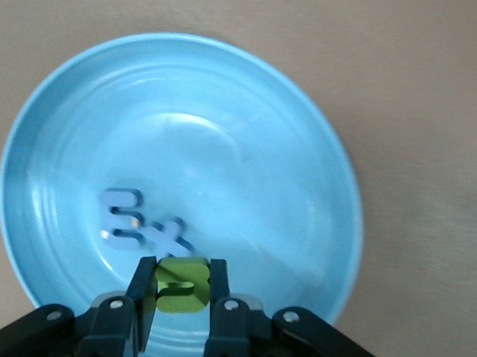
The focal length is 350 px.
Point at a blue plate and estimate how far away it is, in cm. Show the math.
Position in the image: (178, 117)
Endpoints: (1, 169), (354, 181)
Size in pixels = √((354 − 1)² + (181 − 169)²) = 353 px
Actual size ≈ 18.6 cm
Distance from the camera = focal length × actual size ÷ size in pixels = 350 × 18.6 ÷ 353 = 18.4 cm
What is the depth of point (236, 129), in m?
0.185
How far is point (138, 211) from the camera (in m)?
0.207
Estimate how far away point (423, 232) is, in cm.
18.2
